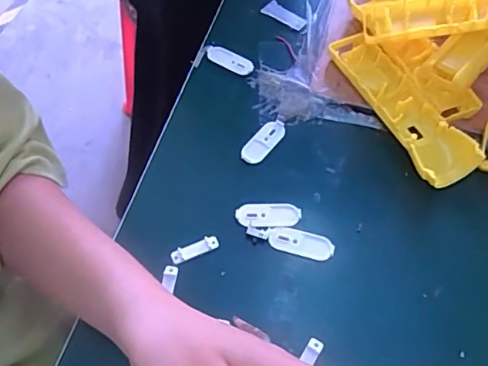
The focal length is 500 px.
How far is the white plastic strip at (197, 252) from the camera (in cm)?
38.2
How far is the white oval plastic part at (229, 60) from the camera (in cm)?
48.7
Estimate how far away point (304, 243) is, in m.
0.382
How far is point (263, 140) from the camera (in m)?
0.434
